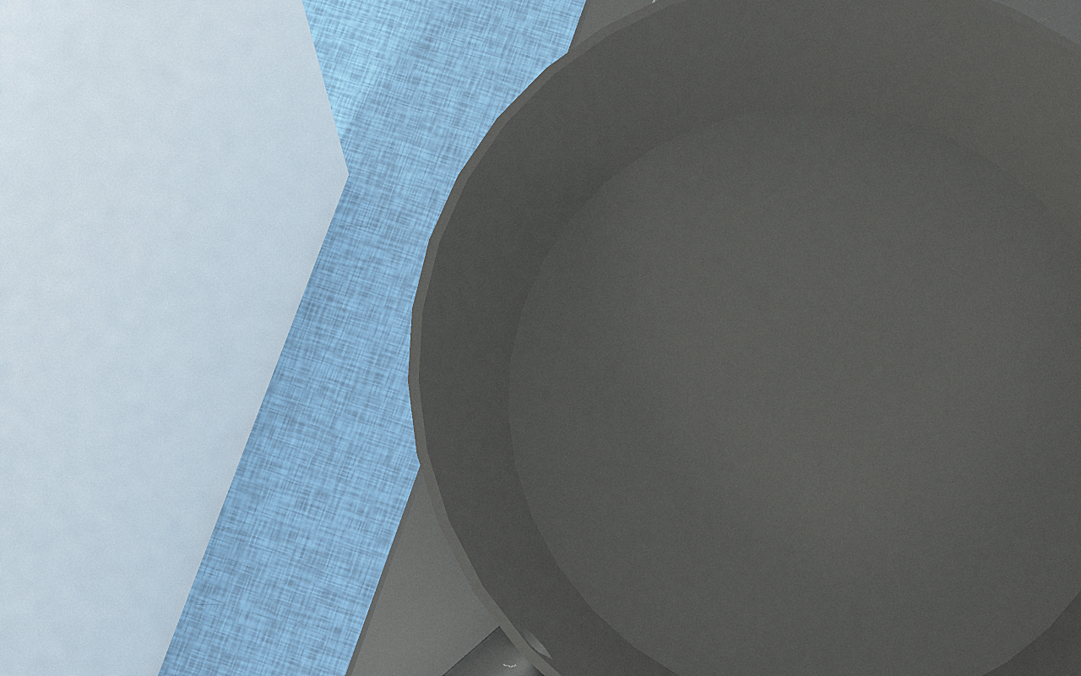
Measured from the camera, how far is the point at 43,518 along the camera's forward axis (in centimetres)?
102.5

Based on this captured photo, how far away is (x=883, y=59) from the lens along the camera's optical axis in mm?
630

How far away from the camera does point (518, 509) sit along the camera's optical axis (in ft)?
1.983

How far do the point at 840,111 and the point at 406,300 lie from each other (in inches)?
32.37

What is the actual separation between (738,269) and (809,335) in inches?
1.15

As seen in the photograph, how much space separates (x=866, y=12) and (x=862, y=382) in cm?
11.0

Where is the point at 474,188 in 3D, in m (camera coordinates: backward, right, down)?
(-0.599, -0.019, -0.043)

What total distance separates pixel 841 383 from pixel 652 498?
0.219ft

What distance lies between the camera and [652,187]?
0.638 metres

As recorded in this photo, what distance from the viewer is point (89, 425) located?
41.39 inches

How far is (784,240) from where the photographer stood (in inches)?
24.92

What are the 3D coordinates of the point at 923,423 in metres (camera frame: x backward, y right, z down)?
(-0.617, 0.113, 0.025)

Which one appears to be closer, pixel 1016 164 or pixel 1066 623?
pixel 1066 623

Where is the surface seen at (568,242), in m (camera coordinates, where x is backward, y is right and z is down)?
(-0.633, 0.009, -0.029)

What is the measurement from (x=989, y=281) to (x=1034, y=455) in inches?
2.14

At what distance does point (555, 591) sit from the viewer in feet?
1.945

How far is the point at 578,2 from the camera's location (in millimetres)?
1506

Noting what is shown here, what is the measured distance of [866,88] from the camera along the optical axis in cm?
63.9

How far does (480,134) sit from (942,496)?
0.903 m
